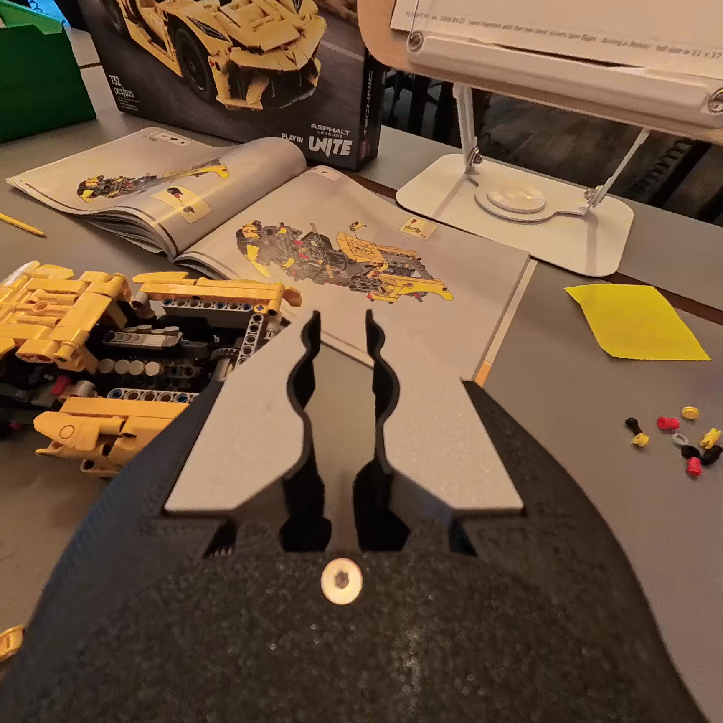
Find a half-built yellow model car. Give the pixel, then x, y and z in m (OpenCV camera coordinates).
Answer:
(90, 364), at (-0.137, 0.001, 0.164)

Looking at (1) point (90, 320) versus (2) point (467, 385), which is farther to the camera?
(1) point (90, 320)

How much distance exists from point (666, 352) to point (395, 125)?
2.369 metres

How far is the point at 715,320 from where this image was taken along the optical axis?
283 millimetres

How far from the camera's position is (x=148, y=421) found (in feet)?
0.484

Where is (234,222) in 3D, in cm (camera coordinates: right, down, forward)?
(-11.1, -12.3, 28.7)

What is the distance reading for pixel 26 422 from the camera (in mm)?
179

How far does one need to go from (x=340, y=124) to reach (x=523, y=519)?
423 millimetres

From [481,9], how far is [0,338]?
34.9 centimetres

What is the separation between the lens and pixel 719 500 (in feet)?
0.639

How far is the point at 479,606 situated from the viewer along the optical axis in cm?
4.9

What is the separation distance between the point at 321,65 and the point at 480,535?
43.3 cm

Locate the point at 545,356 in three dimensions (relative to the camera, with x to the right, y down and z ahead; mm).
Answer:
(132, -4, 247)

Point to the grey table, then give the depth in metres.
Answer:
[670, 550], 0.178 metres

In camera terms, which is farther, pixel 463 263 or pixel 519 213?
pixel 519 213

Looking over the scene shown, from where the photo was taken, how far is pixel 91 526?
2.34 inches

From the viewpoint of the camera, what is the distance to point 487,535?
61mm

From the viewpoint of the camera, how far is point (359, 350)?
0.238m

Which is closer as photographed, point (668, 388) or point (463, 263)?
point (668, 388)
